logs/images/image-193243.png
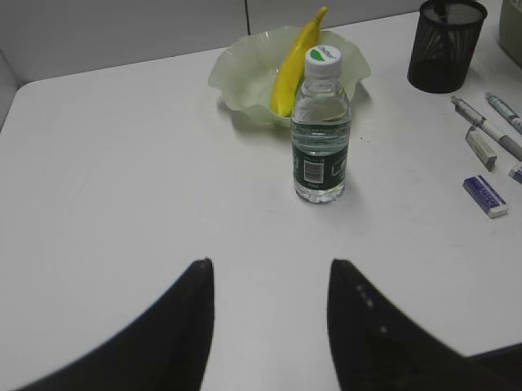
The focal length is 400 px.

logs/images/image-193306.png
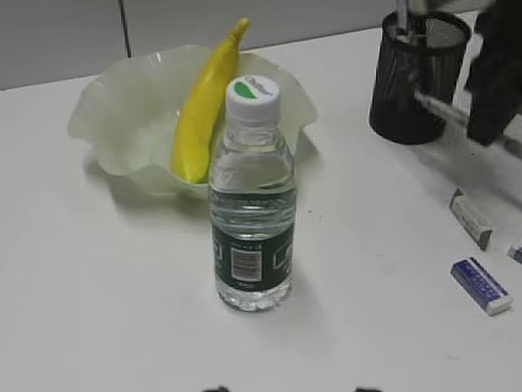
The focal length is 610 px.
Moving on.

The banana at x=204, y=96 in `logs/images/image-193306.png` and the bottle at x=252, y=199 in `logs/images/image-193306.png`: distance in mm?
I get 228 millimeters.
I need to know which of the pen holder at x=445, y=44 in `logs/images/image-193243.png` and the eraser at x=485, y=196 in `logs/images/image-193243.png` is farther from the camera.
The pen holder lies farther out.
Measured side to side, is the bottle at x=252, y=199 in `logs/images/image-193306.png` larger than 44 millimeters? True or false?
true
